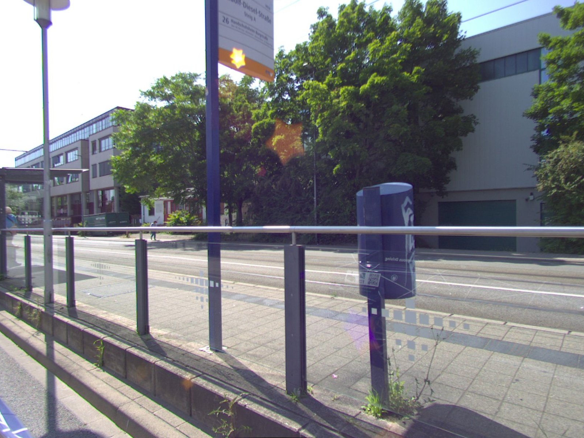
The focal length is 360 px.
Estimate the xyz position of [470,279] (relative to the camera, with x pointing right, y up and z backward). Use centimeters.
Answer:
(330, -109, -687)

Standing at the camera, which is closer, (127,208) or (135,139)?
(135,139)

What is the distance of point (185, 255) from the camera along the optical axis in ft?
42.7

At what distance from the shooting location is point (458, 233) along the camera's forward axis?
21334 mm

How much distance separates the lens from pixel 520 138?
62.6ft

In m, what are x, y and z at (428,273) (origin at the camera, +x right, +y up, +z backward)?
(2.86, -1.11, -7.75)

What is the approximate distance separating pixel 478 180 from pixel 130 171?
20791mm

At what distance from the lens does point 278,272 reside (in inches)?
334

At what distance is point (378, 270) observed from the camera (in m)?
8.34

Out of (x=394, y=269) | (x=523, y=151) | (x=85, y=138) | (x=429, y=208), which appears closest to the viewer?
(x=394, y=269)

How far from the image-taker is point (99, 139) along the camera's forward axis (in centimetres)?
5290

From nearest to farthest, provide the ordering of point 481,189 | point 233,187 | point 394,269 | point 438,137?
1. point 394,269
2. point 438,137
3. point 481,189
4. point 233,187

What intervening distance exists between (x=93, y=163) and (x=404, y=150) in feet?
169

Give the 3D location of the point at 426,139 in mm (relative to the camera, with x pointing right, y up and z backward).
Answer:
(6508, 3767, -17913)

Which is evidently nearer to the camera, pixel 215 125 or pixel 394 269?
pixel 215 125

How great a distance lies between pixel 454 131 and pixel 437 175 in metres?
2.25

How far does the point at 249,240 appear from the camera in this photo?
22664 millimetres

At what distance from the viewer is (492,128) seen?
65.3 feet

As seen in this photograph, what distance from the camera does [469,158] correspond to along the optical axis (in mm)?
20602

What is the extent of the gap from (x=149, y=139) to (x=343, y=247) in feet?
46.6

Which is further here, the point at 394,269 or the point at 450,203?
the point at 450,203

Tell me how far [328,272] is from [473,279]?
2845 millimetres

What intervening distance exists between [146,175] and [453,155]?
19774mm
